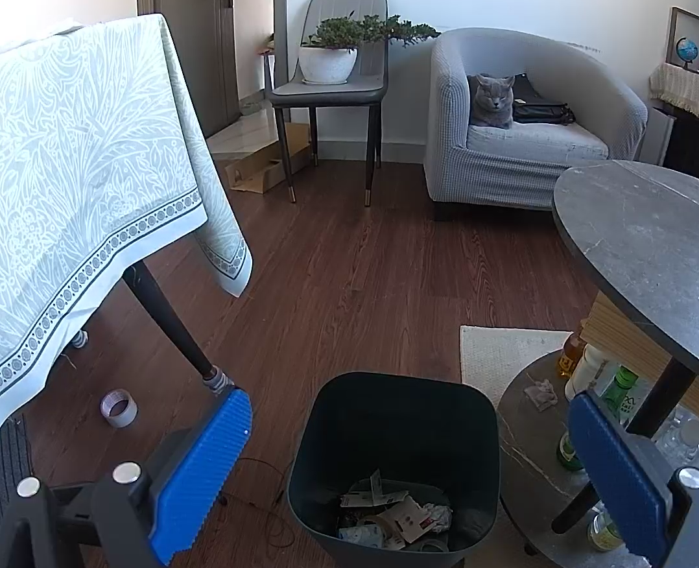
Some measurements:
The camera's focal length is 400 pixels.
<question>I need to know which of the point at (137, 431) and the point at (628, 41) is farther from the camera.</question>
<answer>point at (628, 41)</answer>
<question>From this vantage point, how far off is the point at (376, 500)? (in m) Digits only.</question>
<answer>0.58</answer>
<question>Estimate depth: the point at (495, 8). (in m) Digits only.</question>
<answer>1.31</answer>
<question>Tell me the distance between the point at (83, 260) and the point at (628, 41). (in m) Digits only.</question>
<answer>2.04</answer>
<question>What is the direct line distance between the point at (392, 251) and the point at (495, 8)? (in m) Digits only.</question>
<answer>1.17</answer>
